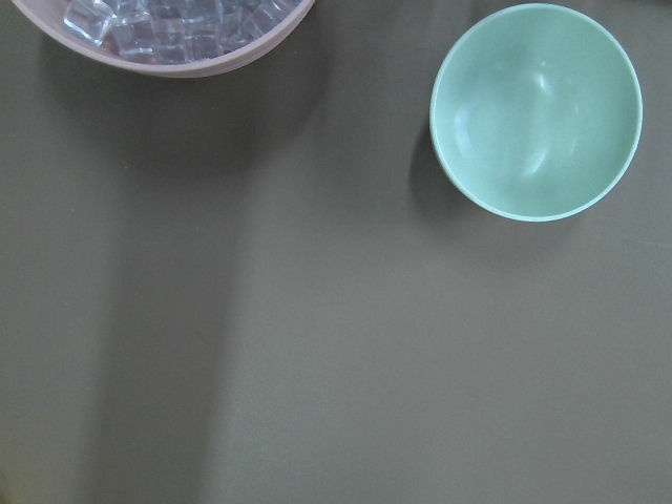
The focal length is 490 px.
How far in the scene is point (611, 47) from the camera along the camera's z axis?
30.9 cm

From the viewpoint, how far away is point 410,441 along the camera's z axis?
373mm

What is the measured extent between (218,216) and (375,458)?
218 millimetres

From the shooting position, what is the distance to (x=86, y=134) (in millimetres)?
349

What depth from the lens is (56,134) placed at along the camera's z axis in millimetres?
347

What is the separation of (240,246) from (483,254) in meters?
0.182

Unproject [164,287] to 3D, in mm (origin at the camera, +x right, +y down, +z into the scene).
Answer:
(-127, 27, 357)

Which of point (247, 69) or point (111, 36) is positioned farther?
point (247, 69)

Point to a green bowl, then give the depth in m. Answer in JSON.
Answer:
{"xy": [534, 109], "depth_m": 0.354}

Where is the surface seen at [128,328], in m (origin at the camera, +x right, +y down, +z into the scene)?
(-0.154, 0.057, 0.358)

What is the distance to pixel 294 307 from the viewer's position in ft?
1.190

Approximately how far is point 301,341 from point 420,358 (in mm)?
91

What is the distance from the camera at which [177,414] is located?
36.3cm

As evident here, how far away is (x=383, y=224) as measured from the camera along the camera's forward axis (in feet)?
1.190

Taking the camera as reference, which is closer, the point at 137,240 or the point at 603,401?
the point at 137,240

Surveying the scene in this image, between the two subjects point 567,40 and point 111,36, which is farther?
point 567,40

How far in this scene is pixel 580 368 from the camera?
37.6cm

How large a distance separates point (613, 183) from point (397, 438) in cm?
23.6
